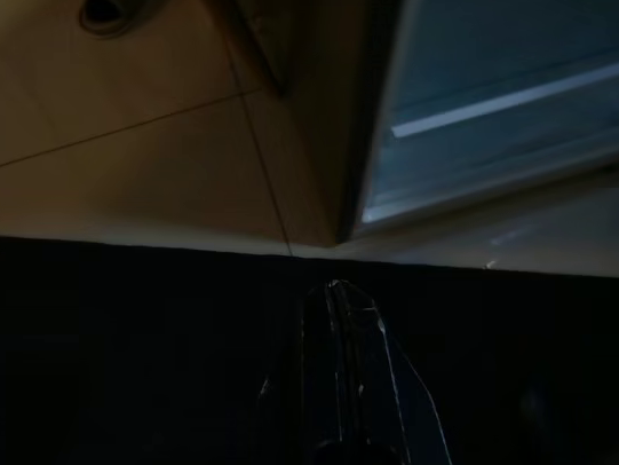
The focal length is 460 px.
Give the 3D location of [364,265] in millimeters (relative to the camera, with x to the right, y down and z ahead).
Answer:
(83, 49, 687)

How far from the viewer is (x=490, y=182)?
0.623 m

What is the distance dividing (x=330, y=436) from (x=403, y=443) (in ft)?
0.035

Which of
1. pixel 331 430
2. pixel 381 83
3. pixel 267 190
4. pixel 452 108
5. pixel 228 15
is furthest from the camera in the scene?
pixel 267 190

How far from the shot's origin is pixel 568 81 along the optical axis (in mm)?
459

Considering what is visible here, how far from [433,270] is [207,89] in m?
0.504

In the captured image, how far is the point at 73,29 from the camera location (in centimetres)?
86.4

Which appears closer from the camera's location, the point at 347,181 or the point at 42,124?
the point at 347,181

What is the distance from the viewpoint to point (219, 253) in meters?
0.710

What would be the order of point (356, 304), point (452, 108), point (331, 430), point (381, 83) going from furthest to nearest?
point (452, 108)
point (381, 83)
point (356, 304)
point (331, 430)

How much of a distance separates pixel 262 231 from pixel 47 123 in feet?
1.524

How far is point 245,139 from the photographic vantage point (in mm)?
781

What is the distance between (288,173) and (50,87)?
0.490m

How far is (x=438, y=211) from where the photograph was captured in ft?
2.166

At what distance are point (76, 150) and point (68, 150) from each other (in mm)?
15

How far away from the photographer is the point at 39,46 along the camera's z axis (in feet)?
2.812

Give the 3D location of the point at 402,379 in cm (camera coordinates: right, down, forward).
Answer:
(1.5, 2.4, 7.5)

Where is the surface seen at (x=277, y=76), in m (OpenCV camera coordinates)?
(-0.053, -0.259, 0.757)

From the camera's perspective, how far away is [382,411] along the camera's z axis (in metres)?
0.069

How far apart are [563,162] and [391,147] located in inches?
12.12

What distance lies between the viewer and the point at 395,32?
0.271m

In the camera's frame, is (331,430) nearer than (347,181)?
Yes

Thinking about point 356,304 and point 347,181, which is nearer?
point 356,304
